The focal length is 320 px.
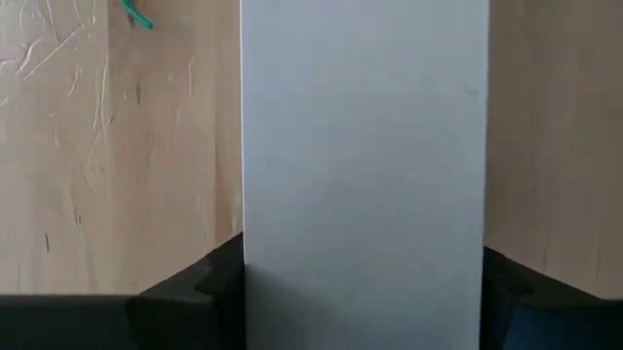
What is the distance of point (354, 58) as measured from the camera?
2.60 inches

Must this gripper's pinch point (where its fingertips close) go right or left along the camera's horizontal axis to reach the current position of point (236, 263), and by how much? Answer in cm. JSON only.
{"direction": "left", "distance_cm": 2.8}

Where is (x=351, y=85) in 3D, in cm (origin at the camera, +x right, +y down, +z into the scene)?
(0.8, -1.9, 6.6)

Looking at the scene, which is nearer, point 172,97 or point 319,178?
point 319,178

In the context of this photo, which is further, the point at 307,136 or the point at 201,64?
the point at 201,64

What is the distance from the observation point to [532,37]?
0.372 feet

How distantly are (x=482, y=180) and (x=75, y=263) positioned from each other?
0.156 meters

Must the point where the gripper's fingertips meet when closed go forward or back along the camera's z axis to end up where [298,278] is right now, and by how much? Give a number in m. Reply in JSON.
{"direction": "back", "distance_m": 0.041}

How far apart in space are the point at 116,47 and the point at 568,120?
175 millimetres

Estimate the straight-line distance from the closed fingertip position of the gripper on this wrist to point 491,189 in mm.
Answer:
59

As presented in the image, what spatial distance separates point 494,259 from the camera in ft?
0.238

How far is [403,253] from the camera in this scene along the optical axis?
67 millimetres

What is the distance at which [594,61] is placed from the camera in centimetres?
11.3

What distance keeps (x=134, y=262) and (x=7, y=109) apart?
0.271 feet

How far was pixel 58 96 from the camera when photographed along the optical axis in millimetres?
127

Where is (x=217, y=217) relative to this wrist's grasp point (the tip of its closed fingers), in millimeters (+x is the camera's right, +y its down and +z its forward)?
(-49, -3, 17)

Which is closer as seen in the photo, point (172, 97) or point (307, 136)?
point (307, 136)

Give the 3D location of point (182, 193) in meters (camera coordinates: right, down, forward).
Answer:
(-0.053, 0.007, 0.127)

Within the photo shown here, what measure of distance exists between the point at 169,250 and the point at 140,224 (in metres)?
0.016

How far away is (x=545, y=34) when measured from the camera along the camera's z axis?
4.45 inches

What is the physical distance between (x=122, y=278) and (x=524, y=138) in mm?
170

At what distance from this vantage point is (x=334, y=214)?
0.068 meters

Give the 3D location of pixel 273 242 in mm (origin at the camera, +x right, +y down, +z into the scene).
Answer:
(-9, 14, 69)

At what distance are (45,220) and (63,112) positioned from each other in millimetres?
46

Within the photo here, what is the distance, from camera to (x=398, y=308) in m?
0.068
